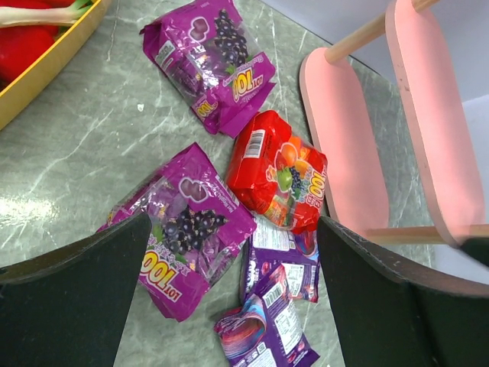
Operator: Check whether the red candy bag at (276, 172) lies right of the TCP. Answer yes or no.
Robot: yes
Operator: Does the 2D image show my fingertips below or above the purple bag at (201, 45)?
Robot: below
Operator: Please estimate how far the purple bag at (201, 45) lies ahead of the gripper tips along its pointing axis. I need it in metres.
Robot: 0.286 m
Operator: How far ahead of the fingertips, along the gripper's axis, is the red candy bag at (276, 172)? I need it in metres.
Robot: 0.199 m
